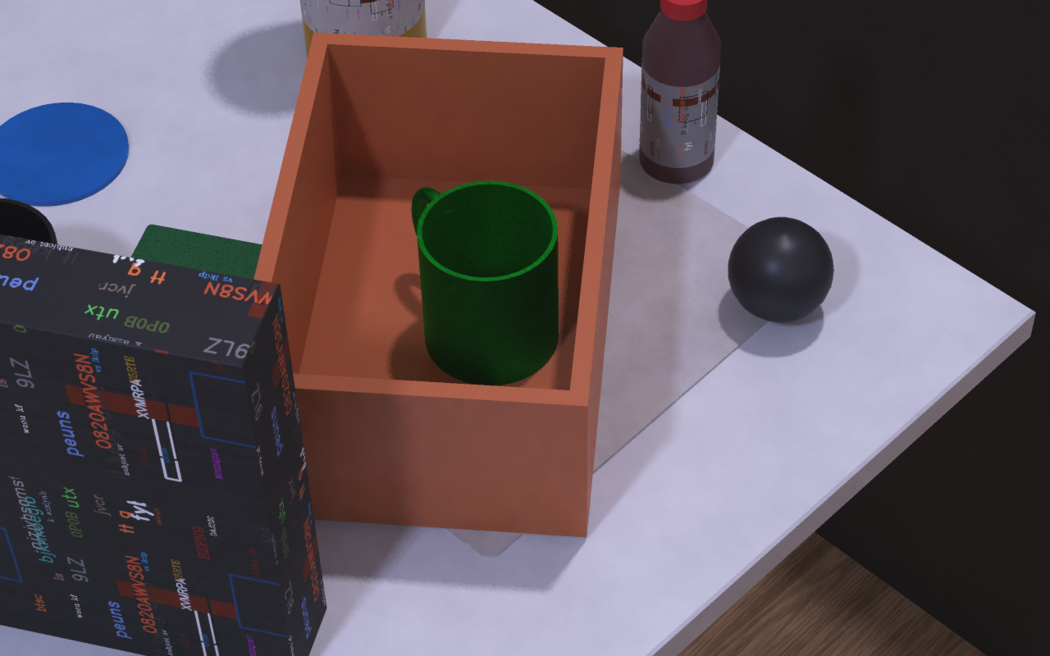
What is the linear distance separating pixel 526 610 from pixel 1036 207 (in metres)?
0.70

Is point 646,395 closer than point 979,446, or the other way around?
point 646,395

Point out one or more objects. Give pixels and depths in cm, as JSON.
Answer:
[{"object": "ball", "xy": [780, 270], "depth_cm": 137.2}, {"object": "coaster", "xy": [60, 153], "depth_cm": 153.5}]

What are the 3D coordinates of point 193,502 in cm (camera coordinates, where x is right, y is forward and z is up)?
(-16.9, 113.5, -8.9)

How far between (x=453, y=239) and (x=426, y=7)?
12.01 inches

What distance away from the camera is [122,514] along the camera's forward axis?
115.9 cm

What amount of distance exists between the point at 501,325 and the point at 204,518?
0.27 metres

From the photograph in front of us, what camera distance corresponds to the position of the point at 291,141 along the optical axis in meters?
1.37

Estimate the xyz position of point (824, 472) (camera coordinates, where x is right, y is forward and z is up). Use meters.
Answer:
(0.181, 1.341, -0.087)

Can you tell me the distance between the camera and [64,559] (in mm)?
1207

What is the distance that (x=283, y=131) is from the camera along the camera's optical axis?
1.55m

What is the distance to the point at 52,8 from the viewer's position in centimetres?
164.6

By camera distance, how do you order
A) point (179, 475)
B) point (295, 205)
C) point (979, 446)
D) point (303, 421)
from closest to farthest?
point (179, 475) → point (303, 421) → point (295, 205) → point (979, 446)

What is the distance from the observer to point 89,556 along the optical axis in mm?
1198

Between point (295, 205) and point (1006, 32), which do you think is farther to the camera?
point (1006, 32)

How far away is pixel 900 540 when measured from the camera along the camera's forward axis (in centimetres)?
219.0

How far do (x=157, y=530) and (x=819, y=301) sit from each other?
1.501 feet

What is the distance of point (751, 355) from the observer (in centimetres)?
140.5
